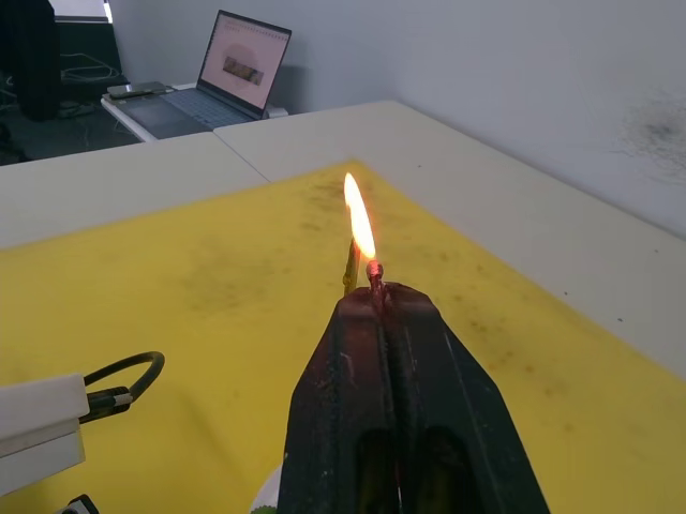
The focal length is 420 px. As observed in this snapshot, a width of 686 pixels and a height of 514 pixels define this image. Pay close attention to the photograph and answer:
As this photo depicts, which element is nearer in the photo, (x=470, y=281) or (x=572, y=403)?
(x=572, y=403)

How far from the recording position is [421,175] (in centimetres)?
55.2

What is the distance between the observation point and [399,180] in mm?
536

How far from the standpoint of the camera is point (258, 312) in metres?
0.32

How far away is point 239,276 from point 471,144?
1.525ft

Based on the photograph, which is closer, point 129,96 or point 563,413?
point 563,413

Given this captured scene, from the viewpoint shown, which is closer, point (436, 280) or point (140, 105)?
point (436, 280)

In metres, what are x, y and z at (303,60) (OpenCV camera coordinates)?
(-0.091, -0.450, 0.963)

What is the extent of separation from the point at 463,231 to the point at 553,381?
0.651ft

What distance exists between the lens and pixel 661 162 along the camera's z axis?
496mm

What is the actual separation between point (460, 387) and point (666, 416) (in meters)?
0.32

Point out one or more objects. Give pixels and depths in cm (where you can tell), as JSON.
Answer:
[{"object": "burning match", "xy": [375, 274], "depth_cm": 10.0}, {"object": "flame", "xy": [360, 224]}]

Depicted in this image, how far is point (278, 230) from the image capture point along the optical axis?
1.334 feet

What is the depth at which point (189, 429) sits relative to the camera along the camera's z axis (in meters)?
0.24

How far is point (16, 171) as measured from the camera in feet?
1.53

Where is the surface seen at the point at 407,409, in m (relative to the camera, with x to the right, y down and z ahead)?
(0.010, 0.024, 0.062)

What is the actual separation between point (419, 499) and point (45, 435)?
0.385 ft

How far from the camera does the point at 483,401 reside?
64 millimetres
